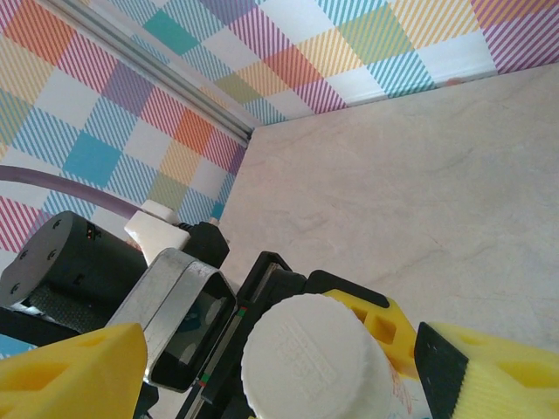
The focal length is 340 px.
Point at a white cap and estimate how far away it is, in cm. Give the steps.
Location: (313, 364)
Edges: (243, 356), (384, 356)
Span in the image = 384 - 243 = 141 px
Real span ~ 4.0 cm
Depth = focal length * real span / span in the image = 340 * 4.0 / 141 = 9.6 cm
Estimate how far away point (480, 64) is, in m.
0.49
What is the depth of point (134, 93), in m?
0.75
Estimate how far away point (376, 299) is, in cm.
15.3
